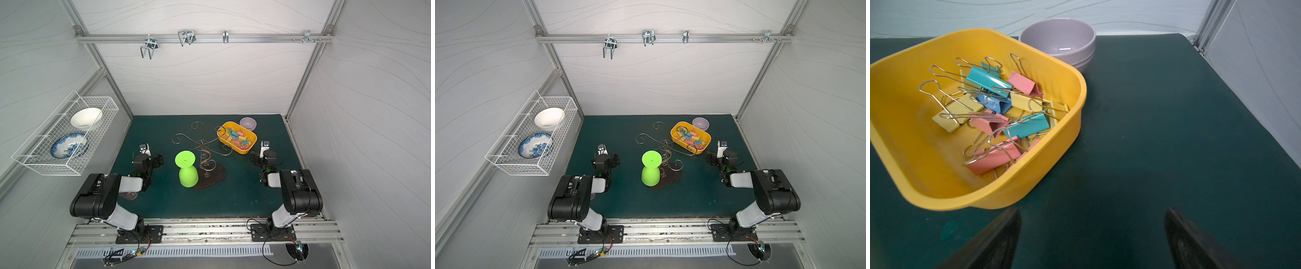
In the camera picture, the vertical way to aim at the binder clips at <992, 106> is up.
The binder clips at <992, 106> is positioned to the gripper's left.
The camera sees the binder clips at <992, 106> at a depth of 0.215 metres.
